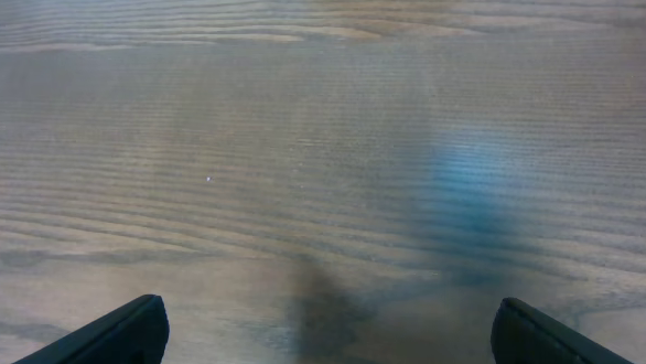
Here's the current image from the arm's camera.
Of the spot at (622, 258) and the spot at (23, 159), the more remote from the camera is the spot at (23, 159).
Comparing how far the spot at (358, 303) and the spot at (442, 23) are from the camera, the farther is the spot at (442, 23).
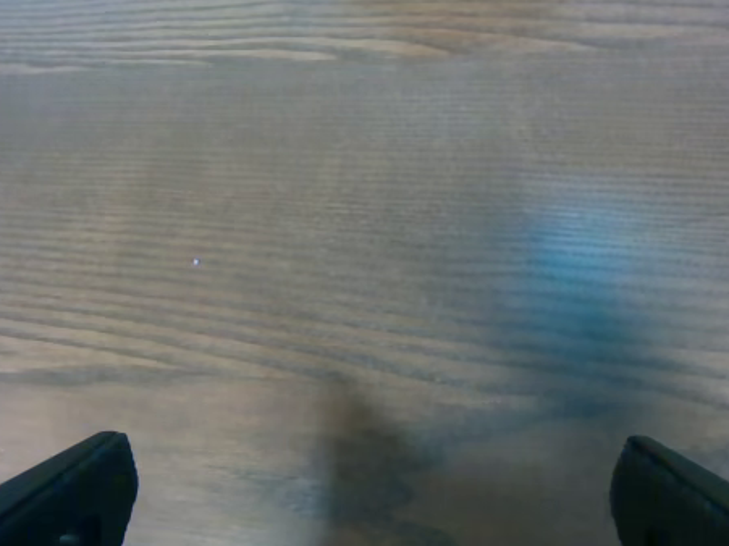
Of the spot at (647, 464) and the spot at (574, 543), the more remote from the camera is the spot at (574, 543).
Comparing how far the spot at (508, 52) and the spot at (610, 183) are from the camera, the farther is the spot at (508, 52).
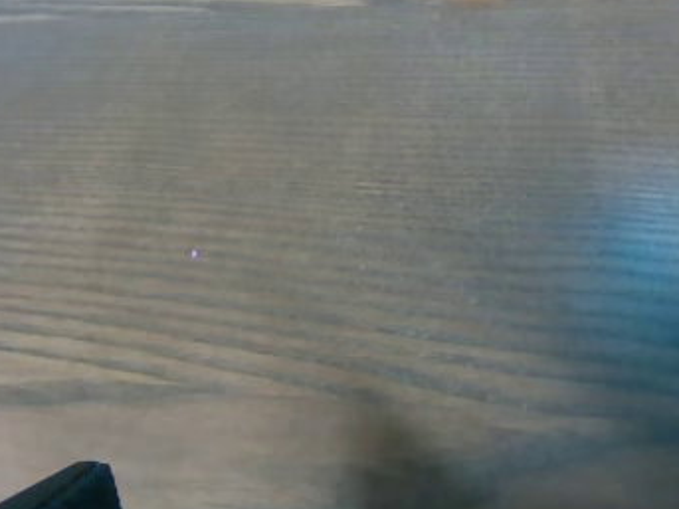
Of the spot at (200, 58) and the spot at (644, 72), the more remote from the camera is the spot at (200, 58).
Comparing how far the spot at (30, 0) and the spot at (309, 298) are from the camera, the farther is the spot at (30, 0).
